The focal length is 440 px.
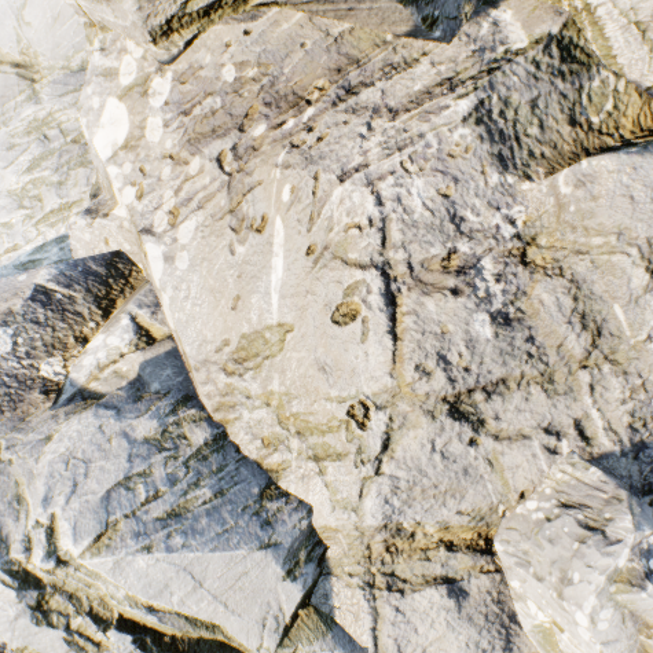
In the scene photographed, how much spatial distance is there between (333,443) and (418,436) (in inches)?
50.5

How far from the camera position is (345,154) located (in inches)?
250

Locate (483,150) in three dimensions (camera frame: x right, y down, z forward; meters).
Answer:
(2.25, -2.52, 6.05)

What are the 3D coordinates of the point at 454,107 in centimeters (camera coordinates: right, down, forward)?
(182, -309, 598)

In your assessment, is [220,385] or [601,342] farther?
[220,385]

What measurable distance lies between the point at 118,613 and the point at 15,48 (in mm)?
15579

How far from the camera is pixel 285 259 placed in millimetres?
6770

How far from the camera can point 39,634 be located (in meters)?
6.59

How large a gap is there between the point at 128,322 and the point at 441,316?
545cm

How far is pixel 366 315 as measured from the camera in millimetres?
6323

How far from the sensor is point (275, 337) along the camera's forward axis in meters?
6.94

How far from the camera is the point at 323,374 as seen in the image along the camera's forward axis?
21.9 ft

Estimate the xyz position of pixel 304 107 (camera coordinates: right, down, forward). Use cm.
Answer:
(-32, -344, 682)

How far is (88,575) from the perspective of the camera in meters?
6.60

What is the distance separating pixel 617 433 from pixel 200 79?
8.62 metres

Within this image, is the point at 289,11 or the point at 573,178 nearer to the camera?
the point at 573,178

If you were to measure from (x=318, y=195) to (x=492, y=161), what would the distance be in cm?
257

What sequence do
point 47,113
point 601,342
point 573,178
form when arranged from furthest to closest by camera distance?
1. point 47,113
2. point 601,342
3. point 573,178

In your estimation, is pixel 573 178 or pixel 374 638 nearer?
pixel 573 178

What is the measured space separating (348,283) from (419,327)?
1219mm

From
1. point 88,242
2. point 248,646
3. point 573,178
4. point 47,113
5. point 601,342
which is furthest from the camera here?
point 47,113

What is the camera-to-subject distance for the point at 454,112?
597 cm

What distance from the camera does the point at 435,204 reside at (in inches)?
241
